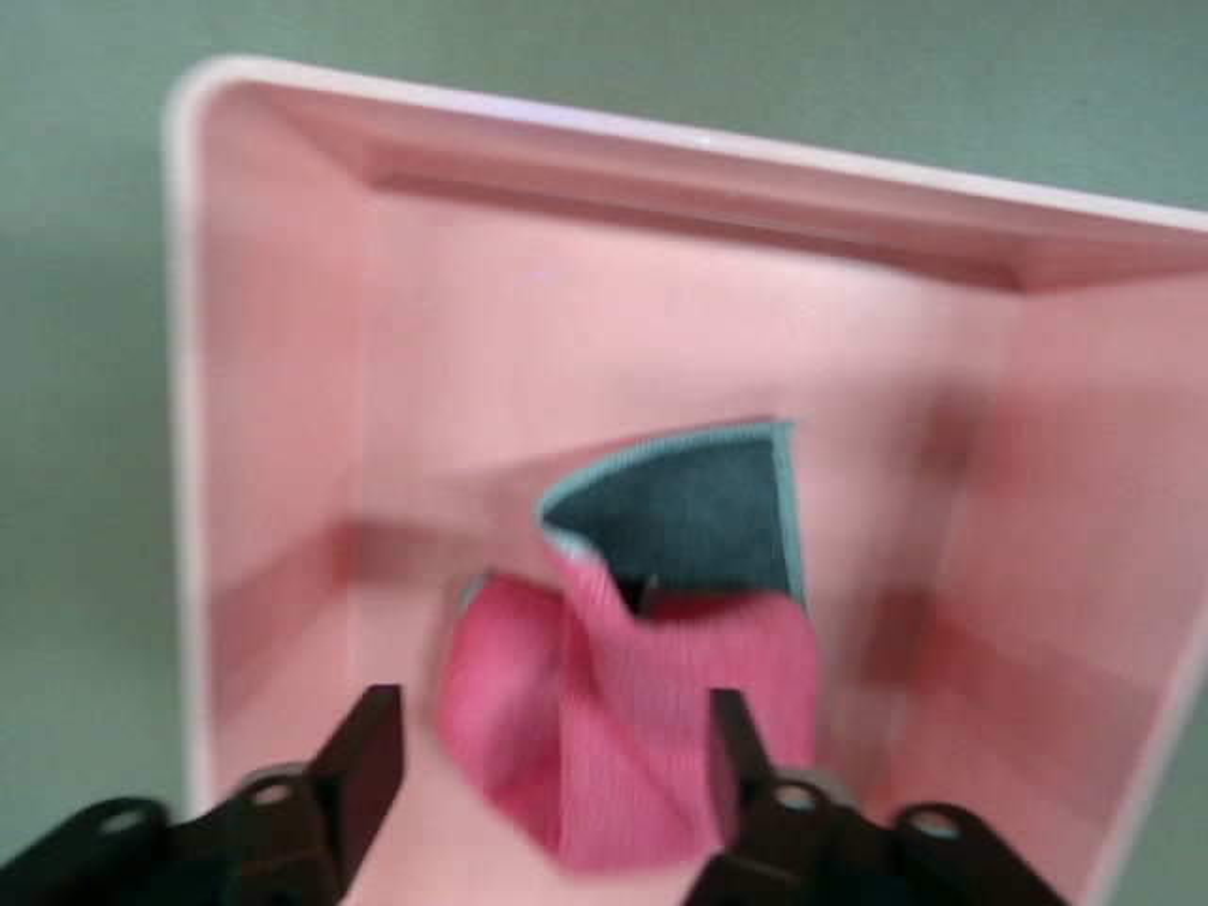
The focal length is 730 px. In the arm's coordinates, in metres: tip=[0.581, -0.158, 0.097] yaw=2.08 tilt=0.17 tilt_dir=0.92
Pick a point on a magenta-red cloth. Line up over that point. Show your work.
Magenta-red cloth: pixel (572, 716)
Spot straight below the gripper: (556, 545)
Offset right in the picture ~ 0.004 m
Offset up in the picture ~ -0.041 m
Picture right, in the arm's axes = (cos(yaw), sin(yaw)) = (cos(2.08), sin(2.08)) = (-0.487, 0.873)
Picture up, in the arm's axes = (-sin(yaw), cos(yaw)) = (-0.873, -0.487)
Move = offset right * picture right + offset up * picture up = 0.004 * (-0.487, 0.873) + (-0.041) * (-0.873, -0.487) = (0.034, 0.023) m
Goal = tip + move = (0.581, -0.158) + (0.034, 0.023) = (0.615, -0.135) m
Length of the move = sqrt(0.034**2 + 0.023**2) = 0.041 m
Lined up before the move (within 0.02 m)? 0.041 >= 0.02, so no
